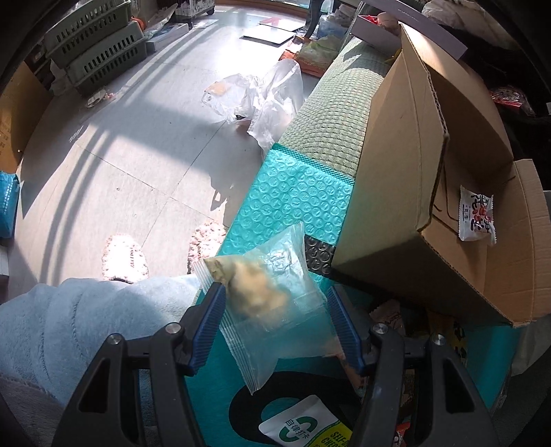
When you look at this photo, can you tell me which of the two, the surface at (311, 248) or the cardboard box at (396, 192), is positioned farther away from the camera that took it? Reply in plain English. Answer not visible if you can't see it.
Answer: the surface at (311, 248)
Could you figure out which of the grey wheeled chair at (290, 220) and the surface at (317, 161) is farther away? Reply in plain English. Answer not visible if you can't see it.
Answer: not visible
